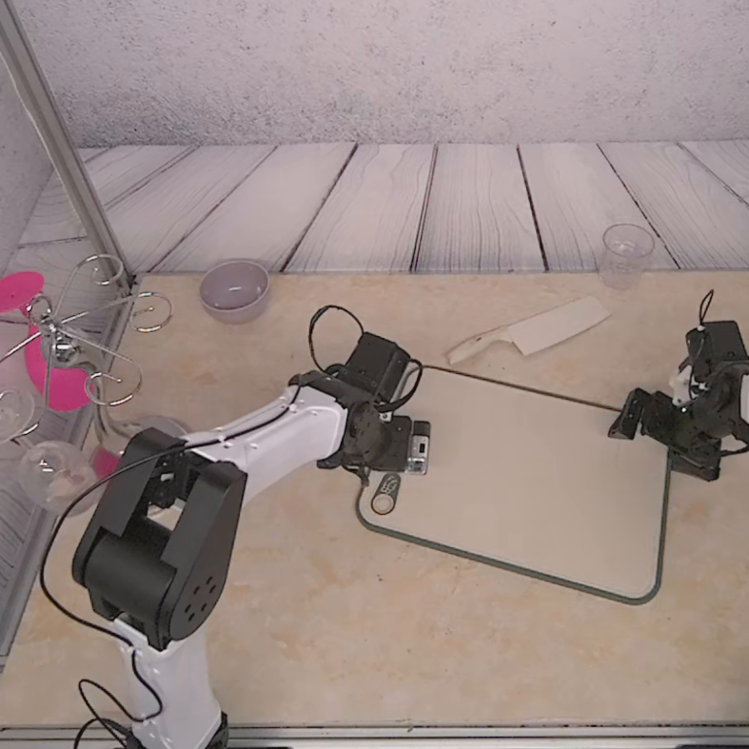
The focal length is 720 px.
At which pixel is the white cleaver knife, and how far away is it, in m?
(529, 336), 1.151 m
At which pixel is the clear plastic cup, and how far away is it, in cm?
(626, 245), 122.1 cm
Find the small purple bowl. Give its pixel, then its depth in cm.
(233, 290), 117.9 cm
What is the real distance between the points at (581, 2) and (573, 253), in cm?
43.7
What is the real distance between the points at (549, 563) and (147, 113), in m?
0.84
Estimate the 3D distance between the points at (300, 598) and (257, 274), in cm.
51.1
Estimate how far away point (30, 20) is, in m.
0.94
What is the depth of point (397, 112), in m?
1.04
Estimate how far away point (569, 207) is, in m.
1.17
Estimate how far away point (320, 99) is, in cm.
103.0
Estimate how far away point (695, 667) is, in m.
0.83
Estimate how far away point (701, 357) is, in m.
0.84
